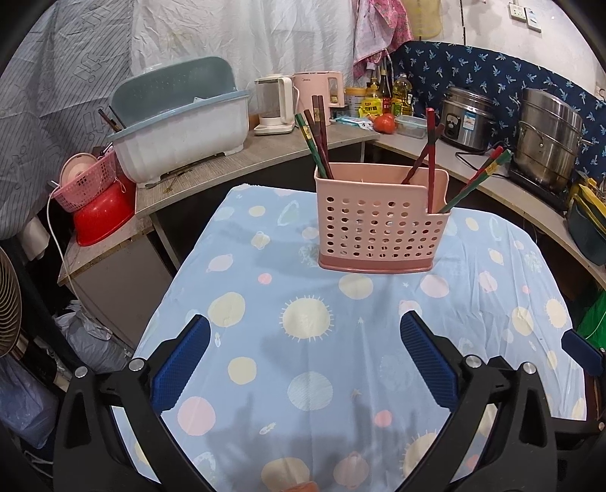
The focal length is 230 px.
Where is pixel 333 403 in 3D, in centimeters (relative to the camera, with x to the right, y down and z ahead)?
(3.2, 16.8, 20.5)

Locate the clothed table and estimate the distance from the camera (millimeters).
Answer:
[303,340], 267 millimeters

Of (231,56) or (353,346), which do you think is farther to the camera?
(231,56)

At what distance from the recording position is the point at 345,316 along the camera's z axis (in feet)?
0.950

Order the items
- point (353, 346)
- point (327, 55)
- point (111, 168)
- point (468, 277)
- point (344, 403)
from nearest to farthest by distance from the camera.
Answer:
point (344, 403)
point (353, 346)
point (468, 277)
point (111, 168)
point (327, 55)

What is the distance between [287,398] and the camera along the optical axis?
21.2 cm

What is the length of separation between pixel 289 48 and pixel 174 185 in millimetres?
790

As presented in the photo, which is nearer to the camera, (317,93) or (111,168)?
(111,168)

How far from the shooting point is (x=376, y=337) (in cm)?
26.2

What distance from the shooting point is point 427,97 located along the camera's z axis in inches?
39.43

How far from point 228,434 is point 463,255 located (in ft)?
1.447

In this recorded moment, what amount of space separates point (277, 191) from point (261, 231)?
0.427 ft

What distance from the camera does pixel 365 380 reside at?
0.222 meters

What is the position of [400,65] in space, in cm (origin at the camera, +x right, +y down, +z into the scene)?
(57.5, -107.2, 99.0)

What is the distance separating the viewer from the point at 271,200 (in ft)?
1.613

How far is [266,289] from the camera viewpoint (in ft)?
1.071

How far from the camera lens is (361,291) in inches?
12.50

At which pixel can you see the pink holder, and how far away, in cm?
[380,227], 29.2 cm

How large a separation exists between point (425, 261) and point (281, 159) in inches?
17.33
